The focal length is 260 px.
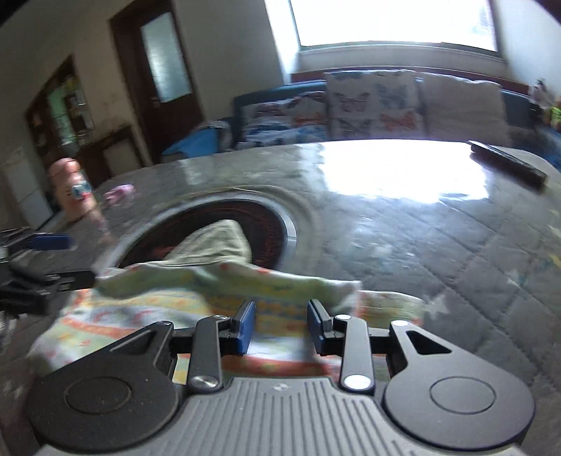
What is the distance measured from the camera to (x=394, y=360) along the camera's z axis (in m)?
0.072

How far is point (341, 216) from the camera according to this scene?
265 mm

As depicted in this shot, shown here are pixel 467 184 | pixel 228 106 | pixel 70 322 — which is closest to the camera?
pixel 70 322

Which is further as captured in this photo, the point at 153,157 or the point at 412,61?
the point at 153,157

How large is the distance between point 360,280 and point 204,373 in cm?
15.6

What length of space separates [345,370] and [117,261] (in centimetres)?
33.6

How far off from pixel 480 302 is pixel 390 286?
0.247 feet

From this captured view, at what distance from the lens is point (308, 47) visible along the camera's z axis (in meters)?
1.980

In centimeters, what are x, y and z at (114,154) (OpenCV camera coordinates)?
(-199.4, -105.2, 252.3)

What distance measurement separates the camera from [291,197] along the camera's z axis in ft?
1.057

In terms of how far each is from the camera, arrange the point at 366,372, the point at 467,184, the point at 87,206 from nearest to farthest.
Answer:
1. the point at 366,372
2. the point at 467,184
3. the point at 87,206

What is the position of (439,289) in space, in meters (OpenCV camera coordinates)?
(0.120, 0.035, 0.168)

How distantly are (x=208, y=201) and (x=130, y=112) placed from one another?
2.668 meters

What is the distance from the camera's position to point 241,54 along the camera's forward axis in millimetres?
1605

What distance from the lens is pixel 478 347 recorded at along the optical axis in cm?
12.3

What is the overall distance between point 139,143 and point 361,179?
2.799m

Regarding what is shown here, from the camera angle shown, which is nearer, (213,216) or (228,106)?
(213,216)

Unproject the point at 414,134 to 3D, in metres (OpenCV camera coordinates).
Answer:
(0.815, -0.659, 1.337)

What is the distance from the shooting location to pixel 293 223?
274 millimetres

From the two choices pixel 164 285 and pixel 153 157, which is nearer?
pixel 164 285

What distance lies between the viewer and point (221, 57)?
64.77 inches

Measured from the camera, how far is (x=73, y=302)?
0.217 metres
